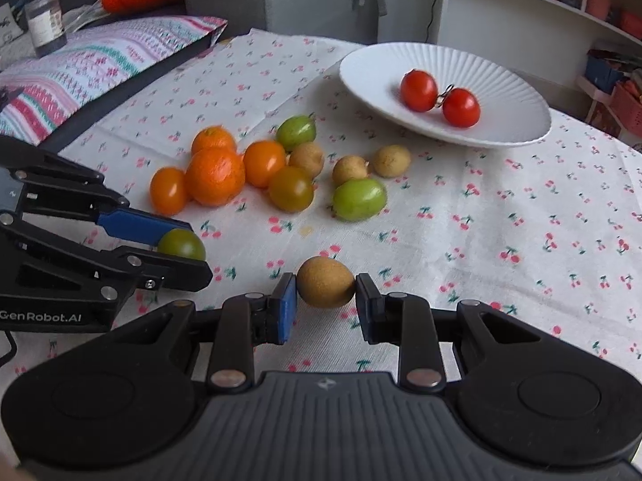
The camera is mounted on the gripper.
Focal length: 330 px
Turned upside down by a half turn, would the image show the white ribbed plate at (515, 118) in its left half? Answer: yes
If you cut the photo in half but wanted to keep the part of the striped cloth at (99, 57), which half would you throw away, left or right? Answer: right
